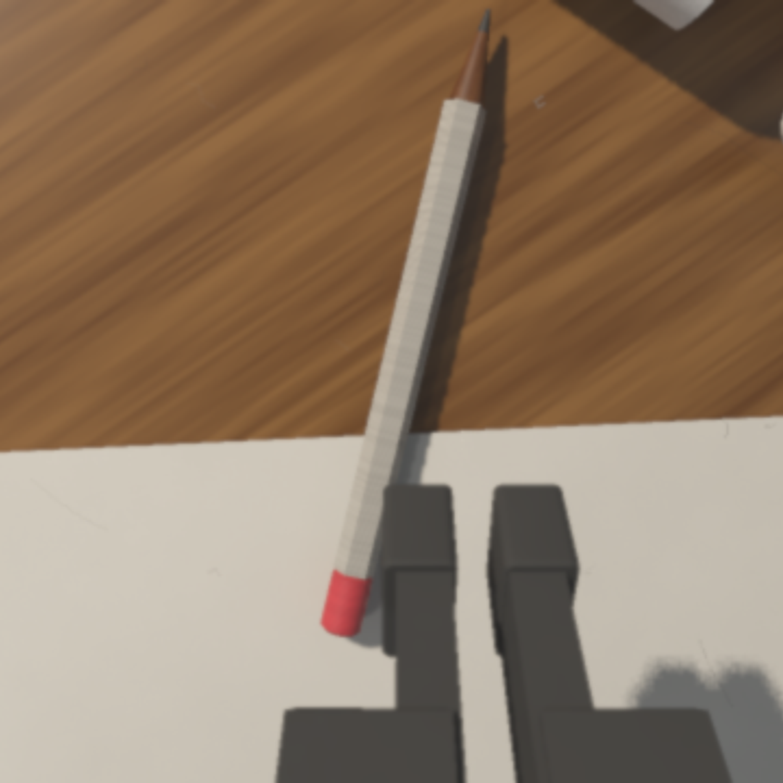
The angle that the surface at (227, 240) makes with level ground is 0 deg.
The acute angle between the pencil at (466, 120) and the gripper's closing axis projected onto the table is 77 deg.
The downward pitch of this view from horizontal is 82 deg.
